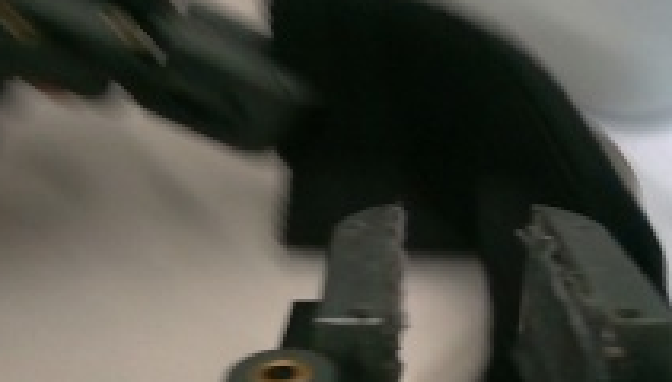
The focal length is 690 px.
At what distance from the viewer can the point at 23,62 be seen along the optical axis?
14.4cm

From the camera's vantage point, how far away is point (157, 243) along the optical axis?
0.657 ft

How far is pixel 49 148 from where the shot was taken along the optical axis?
0.236m

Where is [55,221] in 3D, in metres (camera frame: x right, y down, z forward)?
(-0.082, 0.009, 0.213)

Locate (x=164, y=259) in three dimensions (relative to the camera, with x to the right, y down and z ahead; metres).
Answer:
(-0.047, 0.019, 0.196)

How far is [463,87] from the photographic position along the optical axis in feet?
0.476

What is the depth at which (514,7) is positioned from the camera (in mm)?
200

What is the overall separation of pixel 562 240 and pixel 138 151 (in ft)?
0.545

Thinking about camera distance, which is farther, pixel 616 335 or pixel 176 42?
pixel 176 42

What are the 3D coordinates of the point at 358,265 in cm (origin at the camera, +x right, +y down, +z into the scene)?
(0.3, 1.0, 8.8)

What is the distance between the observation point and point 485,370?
0.504 ft

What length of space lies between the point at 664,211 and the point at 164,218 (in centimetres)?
14.1

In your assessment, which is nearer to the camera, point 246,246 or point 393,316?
point 393,316

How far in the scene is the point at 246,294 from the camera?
18.3cm

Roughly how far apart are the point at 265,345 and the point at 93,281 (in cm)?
5.5

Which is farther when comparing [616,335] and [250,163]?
[250,163]

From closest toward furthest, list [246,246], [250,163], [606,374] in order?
[606,374]
[246,246]
[250,163]

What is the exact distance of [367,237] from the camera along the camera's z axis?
96 mm

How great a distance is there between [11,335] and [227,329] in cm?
5.8

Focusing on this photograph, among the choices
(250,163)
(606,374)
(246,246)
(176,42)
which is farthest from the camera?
(250,163)

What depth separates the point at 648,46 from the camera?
176mm

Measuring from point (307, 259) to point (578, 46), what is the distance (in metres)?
0.095
